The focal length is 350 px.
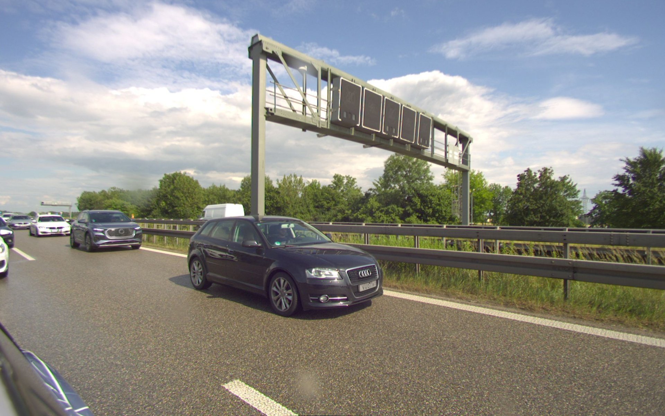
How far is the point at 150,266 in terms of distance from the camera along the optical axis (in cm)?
978

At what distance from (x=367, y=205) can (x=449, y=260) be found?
32969 mm

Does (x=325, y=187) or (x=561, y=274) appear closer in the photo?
(x=561, y=274)

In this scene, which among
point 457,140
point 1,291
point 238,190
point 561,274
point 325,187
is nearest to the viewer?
point 561,274

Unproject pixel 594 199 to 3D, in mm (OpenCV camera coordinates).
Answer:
(52122, -1340, 67509)

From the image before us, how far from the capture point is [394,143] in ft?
63.0

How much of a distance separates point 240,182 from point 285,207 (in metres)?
15.7

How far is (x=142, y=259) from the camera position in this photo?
11.5 m

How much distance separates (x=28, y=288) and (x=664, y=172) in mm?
39600

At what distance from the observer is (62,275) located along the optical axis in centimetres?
832

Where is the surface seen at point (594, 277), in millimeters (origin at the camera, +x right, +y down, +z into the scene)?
(3800, 979, 4913)

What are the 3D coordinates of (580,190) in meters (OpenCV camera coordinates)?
(54.34, -3.36, 74.14)

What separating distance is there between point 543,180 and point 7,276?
43.7 metres

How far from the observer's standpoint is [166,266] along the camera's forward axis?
9.53 m

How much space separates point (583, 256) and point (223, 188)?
64.3m

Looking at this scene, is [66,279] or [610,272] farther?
[66,279]

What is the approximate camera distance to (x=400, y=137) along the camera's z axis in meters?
18.7

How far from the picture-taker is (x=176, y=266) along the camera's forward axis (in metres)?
9.80

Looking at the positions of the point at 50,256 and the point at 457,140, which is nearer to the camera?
the point at 50,256

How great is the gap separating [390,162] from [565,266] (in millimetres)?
34072

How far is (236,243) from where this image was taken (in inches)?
222

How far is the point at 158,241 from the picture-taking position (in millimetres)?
18009

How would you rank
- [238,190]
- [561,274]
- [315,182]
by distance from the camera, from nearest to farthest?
[561,274], [315,182], [238,190]
